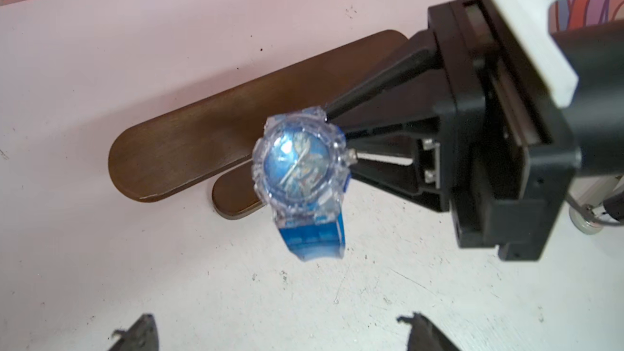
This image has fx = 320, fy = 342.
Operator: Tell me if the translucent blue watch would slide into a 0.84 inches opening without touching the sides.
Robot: no
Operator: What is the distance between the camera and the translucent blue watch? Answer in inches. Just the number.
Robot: 4.7
